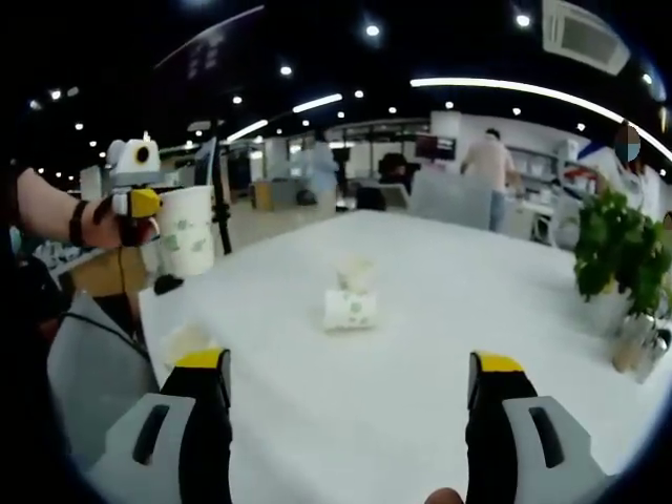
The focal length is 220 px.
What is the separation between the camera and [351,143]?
549.3cm

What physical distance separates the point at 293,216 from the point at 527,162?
5.248 m

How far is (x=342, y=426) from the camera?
0.646 feet

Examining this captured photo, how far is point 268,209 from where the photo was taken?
17.192ft

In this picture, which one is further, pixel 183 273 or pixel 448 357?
pixel 448 357

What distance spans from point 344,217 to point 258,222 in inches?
149.16

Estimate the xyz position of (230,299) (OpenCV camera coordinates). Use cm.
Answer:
(-25.9, 9.7, 43.9)

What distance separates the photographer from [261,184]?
16.382 ft

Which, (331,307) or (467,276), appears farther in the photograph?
(467,276)

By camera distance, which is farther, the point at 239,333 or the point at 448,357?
the point at 239,333

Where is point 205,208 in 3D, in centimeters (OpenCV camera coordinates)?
(-13.3, -4.4, 17.4)

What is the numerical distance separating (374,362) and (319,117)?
630.1 cm

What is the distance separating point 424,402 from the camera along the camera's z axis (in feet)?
0.722

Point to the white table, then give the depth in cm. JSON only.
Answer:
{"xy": [420, 314], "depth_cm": 39.3}

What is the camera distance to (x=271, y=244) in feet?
2.541

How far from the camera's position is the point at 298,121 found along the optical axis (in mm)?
5202

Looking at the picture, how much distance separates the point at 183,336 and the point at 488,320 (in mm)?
490

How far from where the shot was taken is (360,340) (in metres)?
0.336
